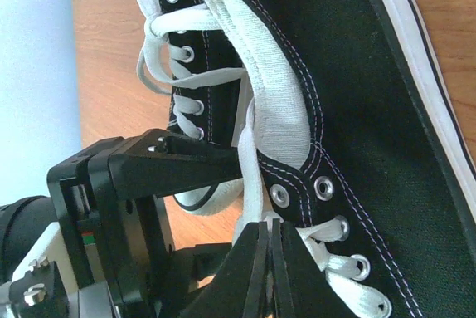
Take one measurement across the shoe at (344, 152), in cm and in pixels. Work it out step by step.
Physical size ≈ 8.5 cm
Endpoints: (244, 195), (452, 108)
Size in the image = sqrt((452 - 244)^2 + (195 - 108)^2) = 225 px
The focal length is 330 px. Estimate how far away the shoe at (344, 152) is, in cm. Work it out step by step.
Distance = focal length * physical size / size in the image = 330 * 8.5 / 225 = 12.5 cm
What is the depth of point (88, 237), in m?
0.142
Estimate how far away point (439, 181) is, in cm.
10.8
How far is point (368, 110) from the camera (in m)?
0.120
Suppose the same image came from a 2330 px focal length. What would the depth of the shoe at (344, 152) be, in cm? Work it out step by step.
Distance = focal length * physical size / size in the image = 2330 * 8.5 / 225 = 88.0 cm
